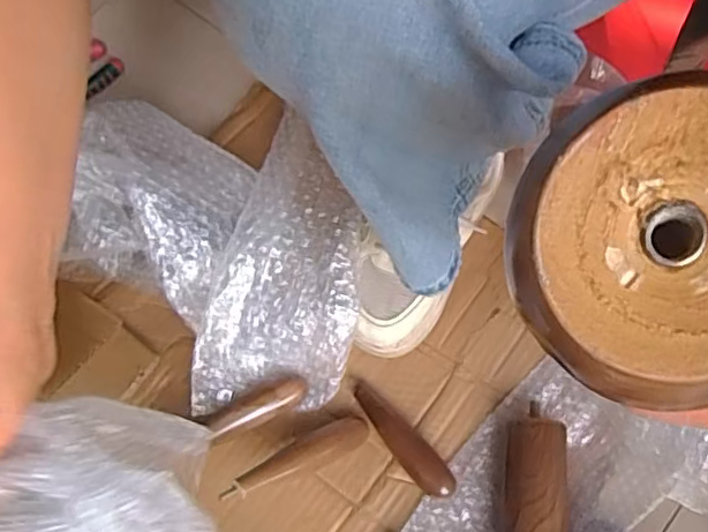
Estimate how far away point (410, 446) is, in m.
0.548
